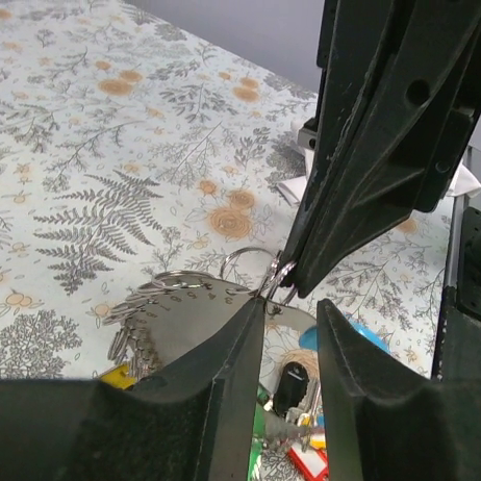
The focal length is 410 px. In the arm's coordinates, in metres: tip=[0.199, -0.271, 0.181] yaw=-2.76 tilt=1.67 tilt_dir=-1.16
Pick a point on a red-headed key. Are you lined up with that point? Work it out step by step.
Red-headed key: pixel (310, 462)
Where the gripper would land if lowered vertically: (287, 305)
Error right in the picture: about 0.064 m
Error up in the picture: about 0.004 m
Picture right, in the arm's axes = (cos(yaw), sin(yaw)) = (cos(-2.76), sin(-2.76)) = (-0.928, -0.372)
Picture up, in the arm's axes = (-sin(yaw), cos(yaw)) = (0.372, -0.928)
Move = error right * picture right + error up * picture up = 0.064 * (-0.928, -0.372) + 0.004 * (0.372, -0.928) = (-0.058, -0.028) m
Goal = tip + move = (0.199, -0.271) + (-0.058, -0.028) = (0.141, -0.299) m
Distance to move = sqrt((-0.058)^2 + (-0.028)^2) = 0.064 m
Lined up (within 0.02 m)? 0.064 >= 0.02, so no
